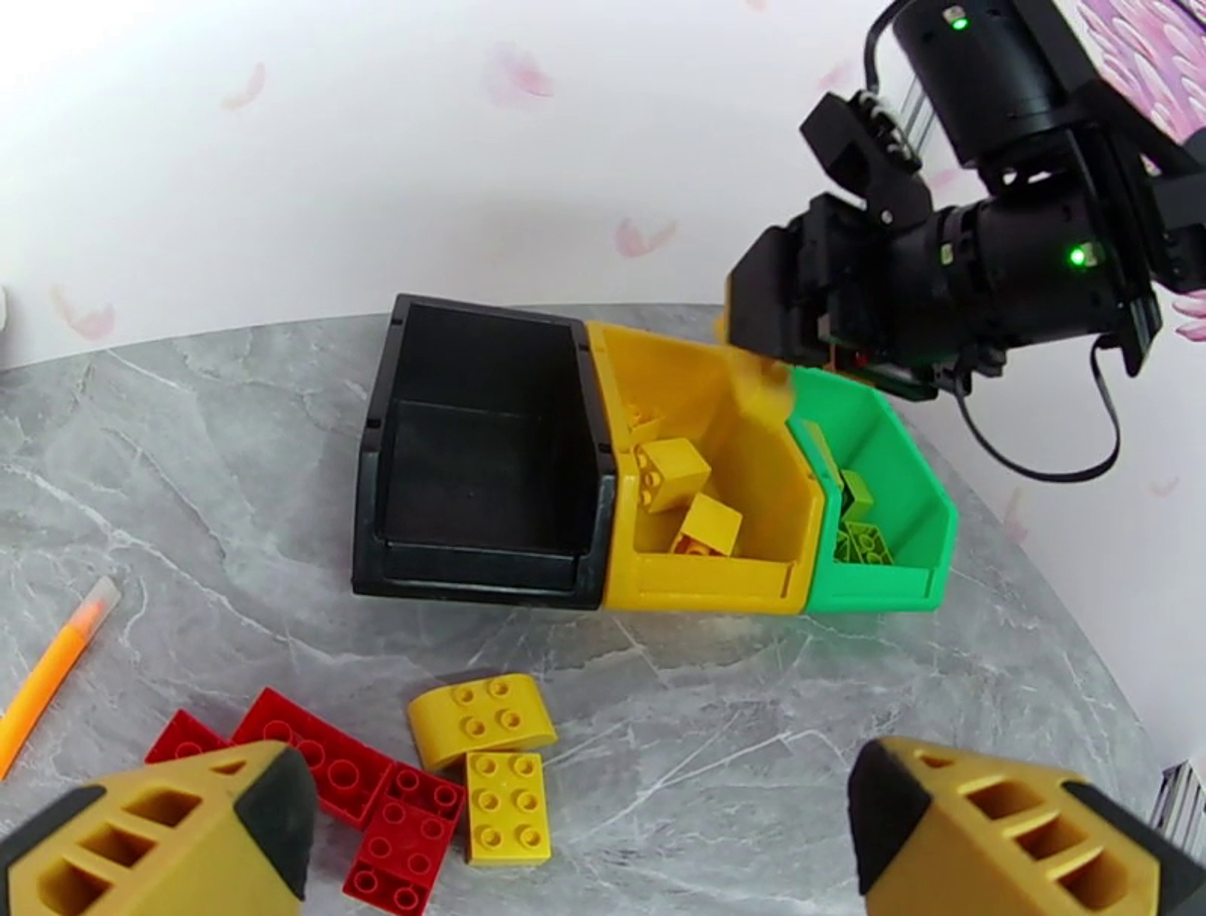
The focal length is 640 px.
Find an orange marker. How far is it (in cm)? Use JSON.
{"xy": [82, 624], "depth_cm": 22.3}
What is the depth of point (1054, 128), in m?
0.13
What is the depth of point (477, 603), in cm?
31.8
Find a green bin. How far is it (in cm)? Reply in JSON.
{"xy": [869, 440], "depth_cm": 44.8}
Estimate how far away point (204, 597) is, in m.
0.27
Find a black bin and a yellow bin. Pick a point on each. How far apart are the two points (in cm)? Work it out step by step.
Black bin: at (487, 466), depth ≈ 39.1 cm
Yellow bin: at (722, 398), depth ≈ 44.1 cm
Gap in the image plane ≈ 16.5 cm
Depth gap = 44.1 − 39.1 = 5.0 cm
Straight-line distance = √(gap in the image plane² + depth gap²) = √(16.5² + 5.0²) = 17.2 cm
